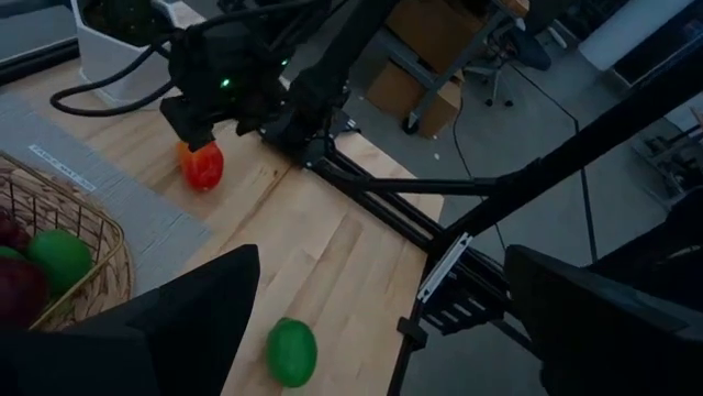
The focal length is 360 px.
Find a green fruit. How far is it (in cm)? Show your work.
Pixel: (291, 347)
Edges: (267, 353), (316, 353)
Span in the image = 316 - 267 = 49 px
True span ≈ 6.4 cm
Depth = focal length * true span / span in the image = 360 * 6.4 / 49 = 47.0 cm
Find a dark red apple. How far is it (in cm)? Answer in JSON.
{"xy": [23, 278], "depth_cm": 29.0}
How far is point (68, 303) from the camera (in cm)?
40.4
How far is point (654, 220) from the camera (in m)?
4.085
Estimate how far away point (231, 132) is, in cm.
66.9
